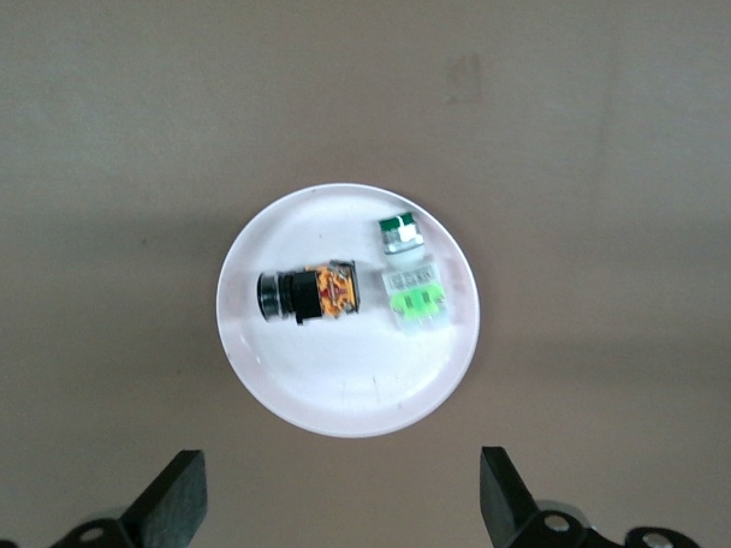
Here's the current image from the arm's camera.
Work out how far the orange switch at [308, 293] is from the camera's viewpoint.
~12.3 inches
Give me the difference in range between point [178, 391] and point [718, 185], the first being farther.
~2.6 inches
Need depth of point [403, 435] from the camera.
~14.2 inches
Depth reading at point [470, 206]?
~12.6 inches
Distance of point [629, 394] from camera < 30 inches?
yep
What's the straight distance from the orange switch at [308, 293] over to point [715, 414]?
~12.3 inches
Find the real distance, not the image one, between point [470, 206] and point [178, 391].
~10.5 inches
